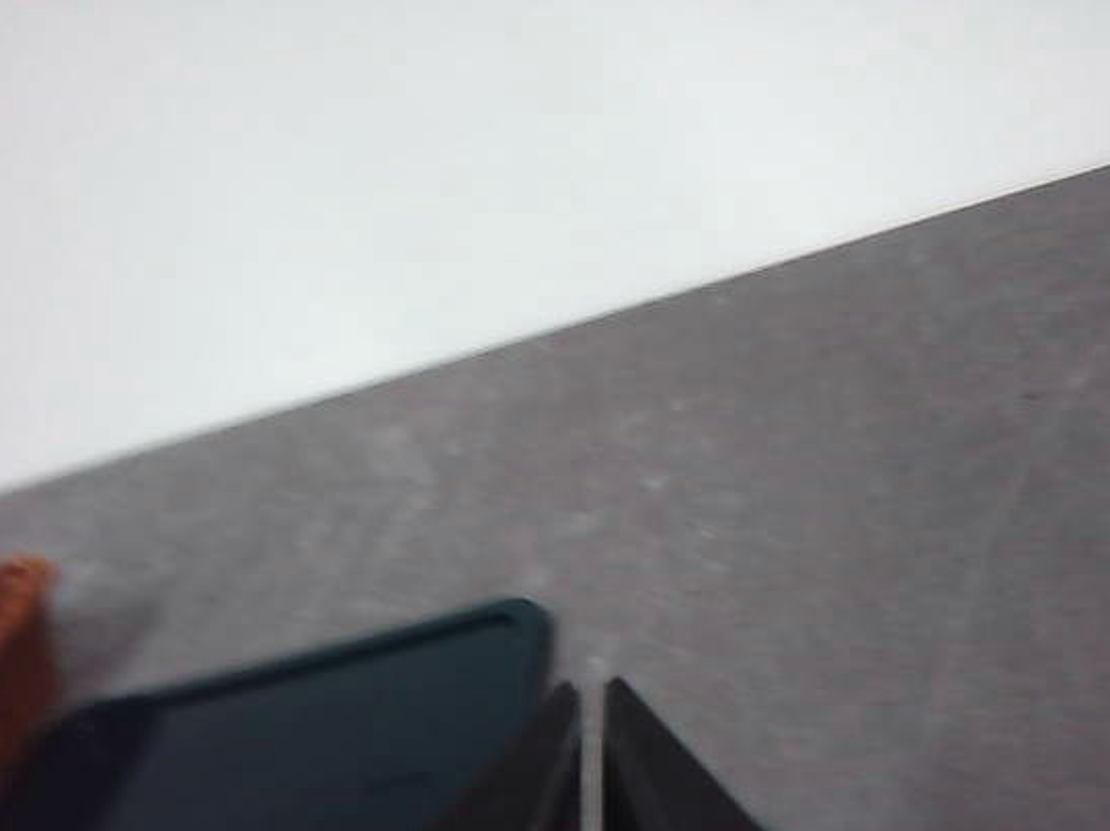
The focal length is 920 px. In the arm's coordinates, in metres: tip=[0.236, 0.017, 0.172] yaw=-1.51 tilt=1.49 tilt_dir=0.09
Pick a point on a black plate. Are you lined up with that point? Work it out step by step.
Black plate: pixel (275, 811)
Where the gripper would land if lowered vertically: below the picture
Error right in the picture: about -0.180 m
Error up in the picture: about 0.172 m
Picture right, in the arm's axes = (cos(yaw), sin(yaw)) = (cos(-1.51), sin(-1.51)) = (0.061, -0.998)
Picture up, in the arm's axes = (-sin(yaw), cos(yaw)) = (0.998, 0.061)
Move = error right * picture right + error up * picture up = -0.180 * (0.061, -0.998) + 0.172 * (0.998, 0.061) = (0.161, 0.190) m
New position = tip + move = (0.236, 0.017) + (0.161, 0.190) = (0.397, 0.207) m
Distance to move = sqrt(0.161^2 + 0.190^2) = 0.249 m
Lined up (within 0.02 m)? 0.249 >= 0.02, so no
